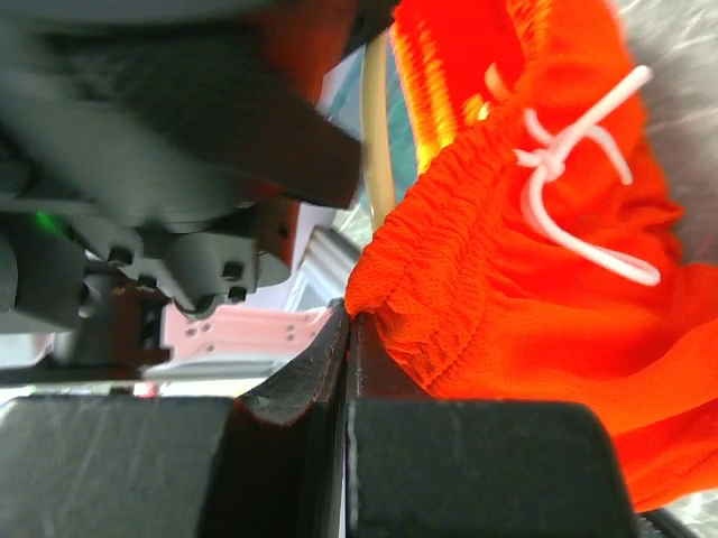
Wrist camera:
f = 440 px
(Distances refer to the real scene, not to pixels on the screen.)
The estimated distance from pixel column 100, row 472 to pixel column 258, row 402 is 0.040 m.
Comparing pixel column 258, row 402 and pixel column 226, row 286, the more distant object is pixel column 226, row 286.
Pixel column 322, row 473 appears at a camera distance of 0.063 m.
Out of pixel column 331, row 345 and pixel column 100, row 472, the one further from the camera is pixel column 331, row 345.
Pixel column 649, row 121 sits 0.409 m from the camera.
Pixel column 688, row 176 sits 0.380 m from the camera.
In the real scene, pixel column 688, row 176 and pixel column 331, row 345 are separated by 0.408 m, point to point.
